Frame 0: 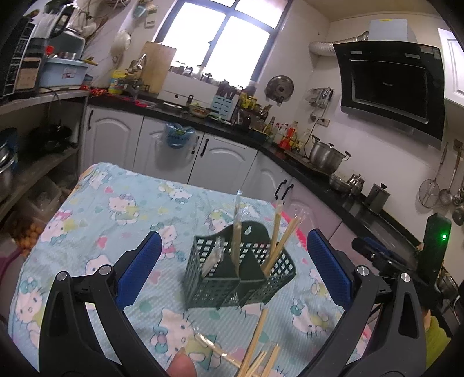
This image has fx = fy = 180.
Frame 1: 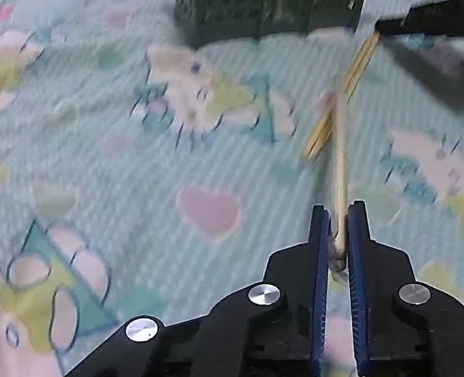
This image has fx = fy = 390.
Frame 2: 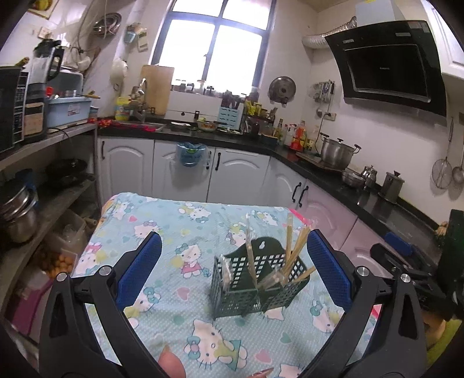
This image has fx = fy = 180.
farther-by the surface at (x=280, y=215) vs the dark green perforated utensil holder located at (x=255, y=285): 18 inches
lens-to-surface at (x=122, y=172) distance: 42 inches
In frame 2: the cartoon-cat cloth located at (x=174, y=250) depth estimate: 17 inches
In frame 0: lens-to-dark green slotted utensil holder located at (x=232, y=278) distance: 9 inches
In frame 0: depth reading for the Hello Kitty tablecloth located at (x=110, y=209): 15 inches
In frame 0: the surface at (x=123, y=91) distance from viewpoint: 46 inches
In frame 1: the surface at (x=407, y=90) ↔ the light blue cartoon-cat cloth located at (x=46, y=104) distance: 11 inches
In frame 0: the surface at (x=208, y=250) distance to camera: 11 inches
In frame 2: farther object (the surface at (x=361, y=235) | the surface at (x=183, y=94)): The surface at (x=183, y=94)
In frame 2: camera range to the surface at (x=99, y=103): 39 inches
